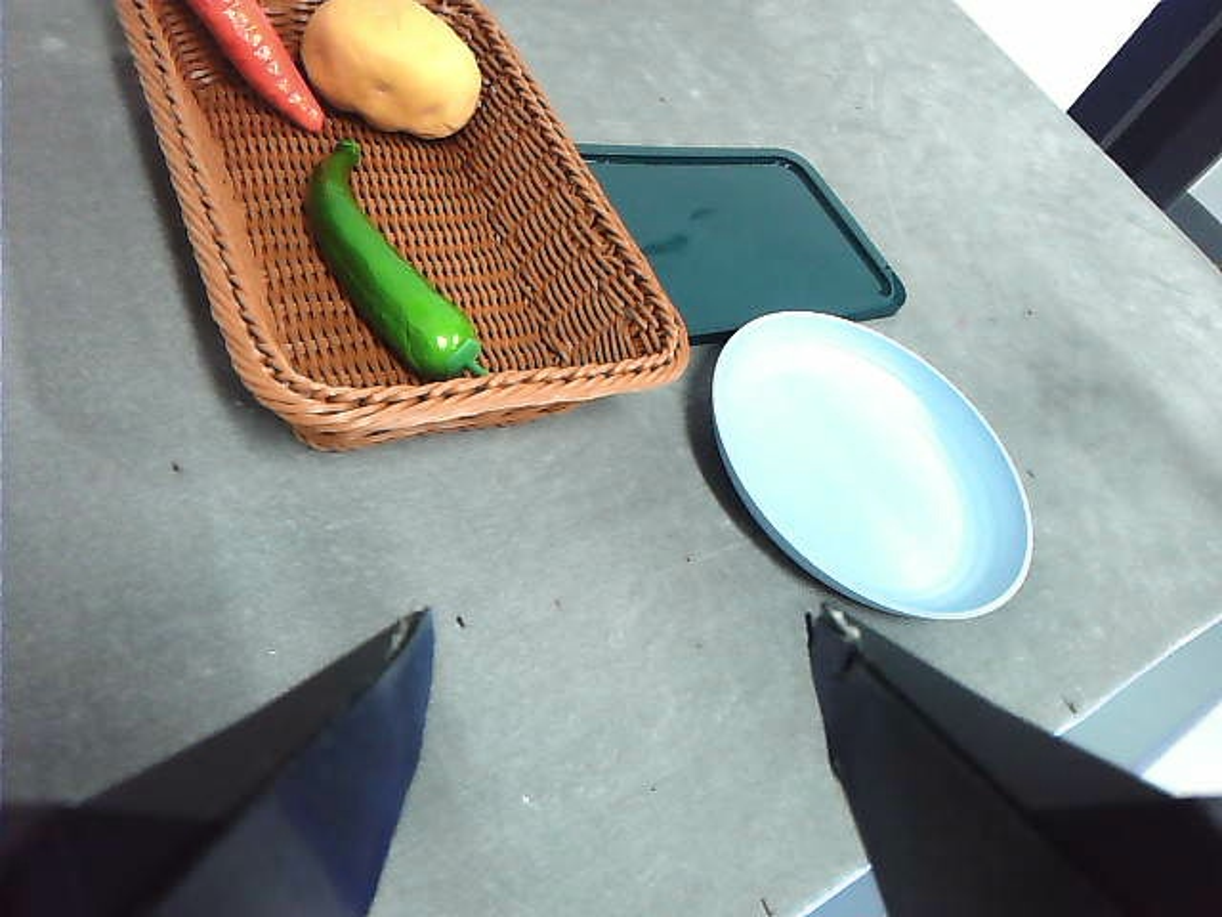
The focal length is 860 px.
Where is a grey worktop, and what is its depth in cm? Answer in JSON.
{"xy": [575, 612], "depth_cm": 36.7}
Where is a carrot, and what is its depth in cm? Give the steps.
Position in the image: (258, 58)
Opposite edges: (241, 74), (283, 43)
Size in the image = √((283 - 241)² + (74 - 43)²) = 52 px
Physical size ≈ 2.5 cm
Distance from the camera = focal length × physical size / size in the image = 860 × 2.5 / 52 = 41.3 cm
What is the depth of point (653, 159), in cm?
59.0
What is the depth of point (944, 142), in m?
0.813
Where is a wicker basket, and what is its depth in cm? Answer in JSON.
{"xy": [411, 201], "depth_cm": 45.5}
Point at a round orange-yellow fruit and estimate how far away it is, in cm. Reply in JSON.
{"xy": [392, 63], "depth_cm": 43.7}
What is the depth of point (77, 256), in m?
0.370
